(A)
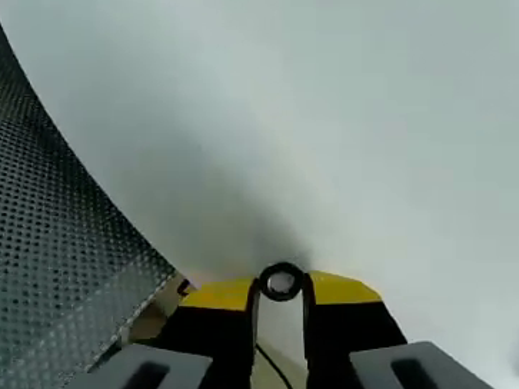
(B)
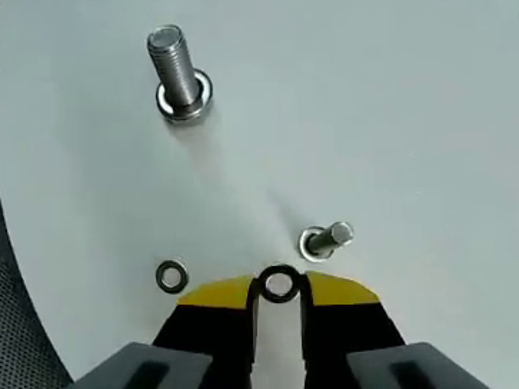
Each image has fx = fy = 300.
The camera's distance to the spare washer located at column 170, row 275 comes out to 16.5cm.
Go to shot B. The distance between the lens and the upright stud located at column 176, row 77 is 14.7cm.
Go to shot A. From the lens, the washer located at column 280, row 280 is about 12.9cm away.
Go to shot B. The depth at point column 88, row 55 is 20.4cm.
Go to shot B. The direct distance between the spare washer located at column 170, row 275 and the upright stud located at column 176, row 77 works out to 11.0cm.
